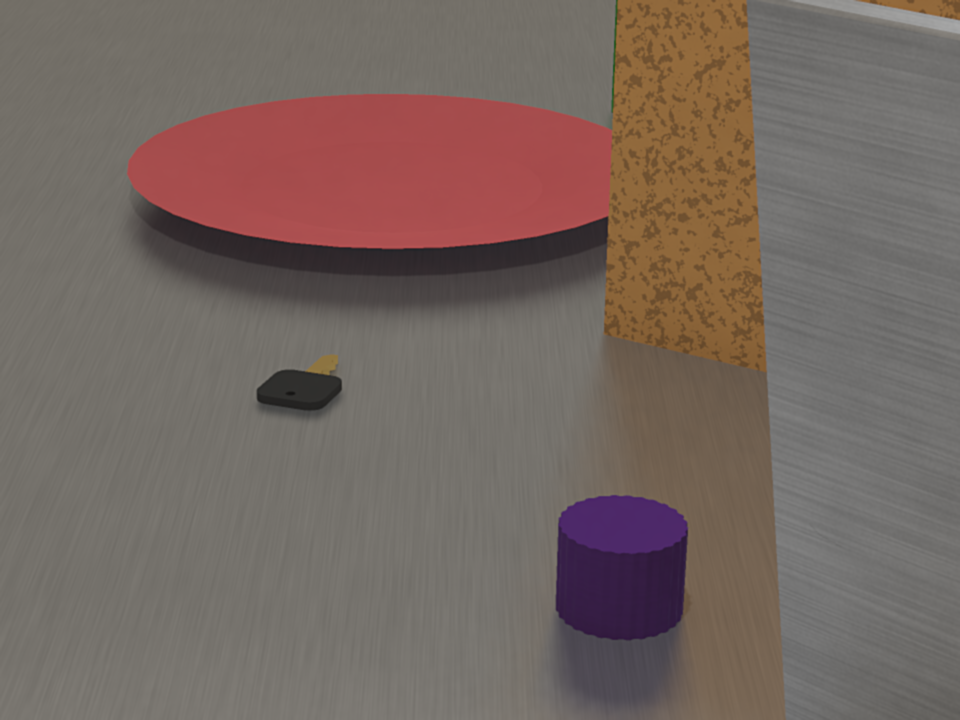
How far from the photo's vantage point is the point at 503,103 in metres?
1.14

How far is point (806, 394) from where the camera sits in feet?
1.62

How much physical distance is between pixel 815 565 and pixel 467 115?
2.106 feet

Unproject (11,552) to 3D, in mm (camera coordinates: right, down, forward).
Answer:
(-153, 63, 676)

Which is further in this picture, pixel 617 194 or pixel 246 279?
pixel 246 279

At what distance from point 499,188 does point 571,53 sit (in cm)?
30.2

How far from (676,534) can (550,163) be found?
462 mm

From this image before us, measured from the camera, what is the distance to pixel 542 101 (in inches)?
47.40

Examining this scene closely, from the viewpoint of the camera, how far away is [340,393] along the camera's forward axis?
2.630 feet

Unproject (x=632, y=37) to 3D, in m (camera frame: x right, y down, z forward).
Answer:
(0.060, -0.127, 0.813)

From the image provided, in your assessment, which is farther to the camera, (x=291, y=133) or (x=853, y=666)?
(x=291, y=133)

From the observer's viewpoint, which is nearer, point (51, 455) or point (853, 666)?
point (853, 666)

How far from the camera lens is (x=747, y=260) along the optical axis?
2.681ft

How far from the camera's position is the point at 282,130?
43.41 inches

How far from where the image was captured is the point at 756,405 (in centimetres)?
79.8

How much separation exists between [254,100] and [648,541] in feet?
2.07

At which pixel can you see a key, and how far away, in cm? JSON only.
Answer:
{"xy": [302, 386], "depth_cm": 79.9}

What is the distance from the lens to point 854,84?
17.45 inches
